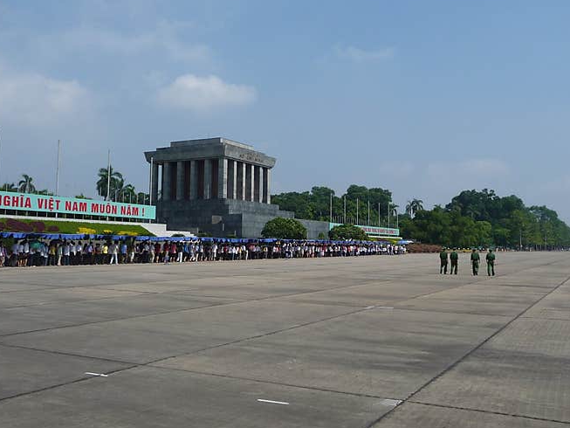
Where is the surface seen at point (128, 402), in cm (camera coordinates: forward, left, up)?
(596, 170, -205)

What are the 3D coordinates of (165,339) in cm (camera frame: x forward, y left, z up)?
(981, 214, -225)

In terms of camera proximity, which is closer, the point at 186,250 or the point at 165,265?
the point at 165,265

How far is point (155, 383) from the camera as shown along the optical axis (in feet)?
22.2

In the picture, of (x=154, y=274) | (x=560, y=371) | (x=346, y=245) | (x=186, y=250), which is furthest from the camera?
(x=346, y=245)

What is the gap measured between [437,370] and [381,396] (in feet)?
5.64

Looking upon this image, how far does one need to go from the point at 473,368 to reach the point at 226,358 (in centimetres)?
363

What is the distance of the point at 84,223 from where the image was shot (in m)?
68.3

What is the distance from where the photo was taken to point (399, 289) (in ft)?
68.9

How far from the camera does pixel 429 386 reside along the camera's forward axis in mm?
6822

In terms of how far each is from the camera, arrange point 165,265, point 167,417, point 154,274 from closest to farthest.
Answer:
point 167,417 → point 154,274 → point 165,265

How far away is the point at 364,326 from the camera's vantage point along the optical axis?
1174 cm

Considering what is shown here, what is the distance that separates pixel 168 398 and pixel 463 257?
7405cm

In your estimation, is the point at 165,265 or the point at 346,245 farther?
the point at 346,245

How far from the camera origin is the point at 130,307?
1430 cm

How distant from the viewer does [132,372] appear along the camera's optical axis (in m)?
7.33

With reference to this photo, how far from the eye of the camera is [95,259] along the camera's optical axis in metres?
40.1

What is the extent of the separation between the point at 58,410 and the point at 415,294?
1500cm

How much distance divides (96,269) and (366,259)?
110 feet

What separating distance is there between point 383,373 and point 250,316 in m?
5.88

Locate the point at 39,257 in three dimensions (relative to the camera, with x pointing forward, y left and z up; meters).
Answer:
(35.85, 16.00, -2.84)

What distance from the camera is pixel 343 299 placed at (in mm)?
17221

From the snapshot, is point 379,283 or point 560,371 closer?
point 560,371
